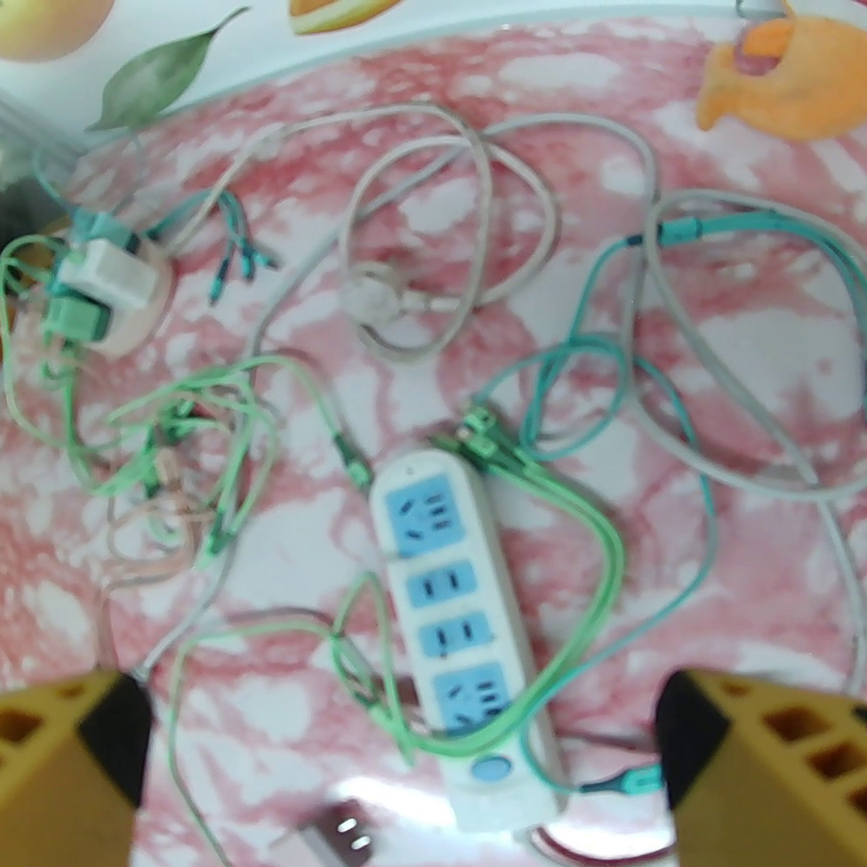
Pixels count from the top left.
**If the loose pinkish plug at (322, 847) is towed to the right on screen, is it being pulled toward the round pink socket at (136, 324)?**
no

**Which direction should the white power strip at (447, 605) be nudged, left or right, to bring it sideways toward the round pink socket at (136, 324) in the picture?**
left

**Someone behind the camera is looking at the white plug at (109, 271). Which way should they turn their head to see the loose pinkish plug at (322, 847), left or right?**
right

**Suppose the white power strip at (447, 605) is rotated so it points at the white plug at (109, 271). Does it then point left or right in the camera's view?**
left

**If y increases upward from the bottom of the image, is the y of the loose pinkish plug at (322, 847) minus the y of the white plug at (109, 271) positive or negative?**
negative

